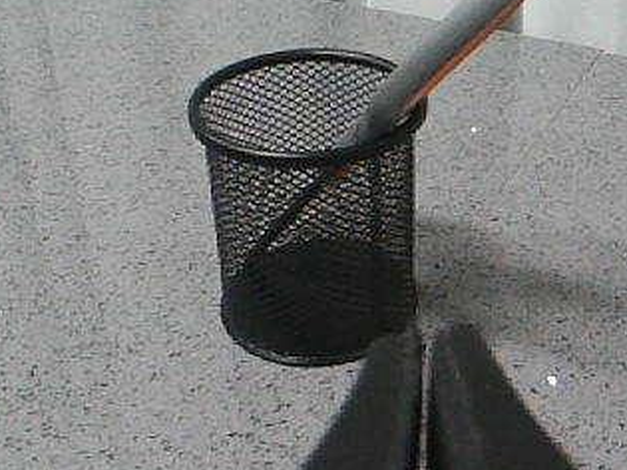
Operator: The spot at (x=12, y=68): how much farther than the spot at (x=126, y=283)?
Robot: 18.7 cm
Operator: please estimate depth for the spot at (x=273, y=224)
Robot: 35.6 cm
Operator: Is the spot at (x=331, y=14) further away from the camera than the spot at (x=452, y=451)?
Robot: Yes
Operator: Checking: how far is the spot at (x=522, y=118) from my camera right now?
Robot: 54.5 cm
